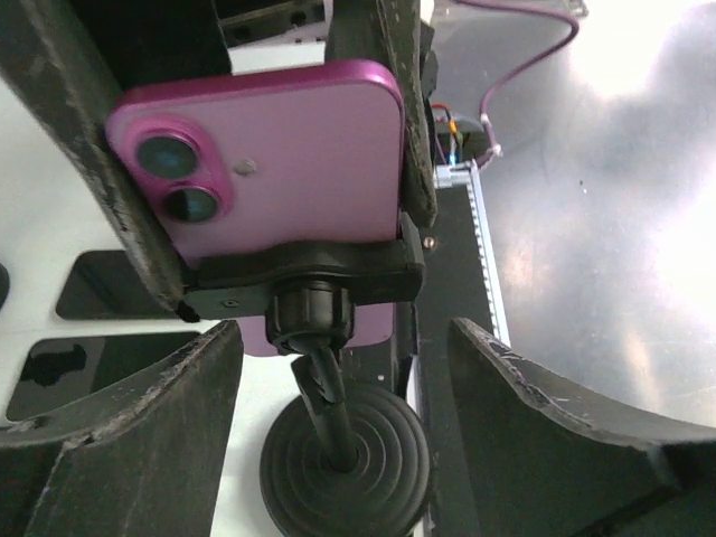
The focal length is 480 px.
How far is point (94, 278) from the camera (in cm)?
43.2
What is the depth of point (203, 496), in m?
0.11
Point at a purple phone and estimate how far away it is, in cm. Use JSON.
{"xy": [258, 153], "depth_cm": 11.8}
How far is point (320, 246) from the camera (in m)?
0.15
